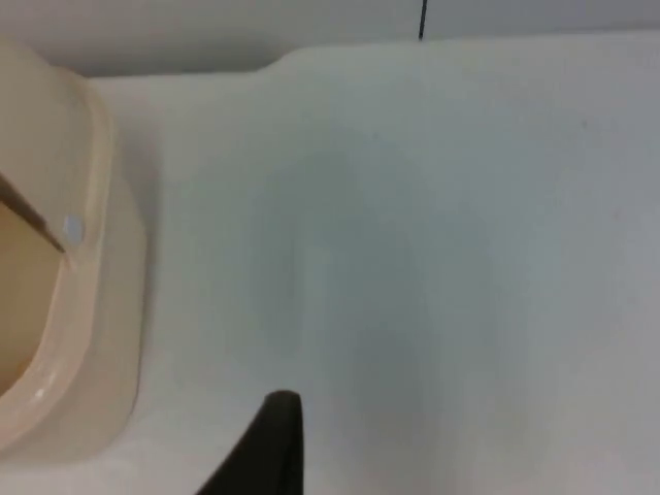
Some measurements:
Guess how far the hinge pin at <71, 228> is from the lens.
Along the camera's viewing axis, the hinge pin at <71, 228> is 33.1 centimetres out.
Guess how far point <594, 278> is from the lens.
Along the camera's viewing axis, point <594, 278> is 46.6 centimetres out.
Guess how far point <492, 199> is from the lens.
Along the camera's viewing axis, point <492, 199> is 50.2 centimetres out.
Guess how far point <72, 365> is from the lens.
Along the camera's viewing axis, point <72, 365> is 31.5 centimetres out.
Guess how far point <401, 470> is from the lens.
Along the camera's viewing axis, point <401, 470> is 41.1 centimetres out.
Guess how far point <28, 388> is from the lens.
Along the camera's viewing axis, point <28, 388> is 30.6 centimetres out.
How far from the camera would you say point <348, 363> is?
The camera's distance to point <348, 363> comes out to 44.5 centimetres.
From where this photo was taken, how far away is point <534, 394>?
Relative to the camera, point <534, 394> sits at a depth of 42.9 centimetres.
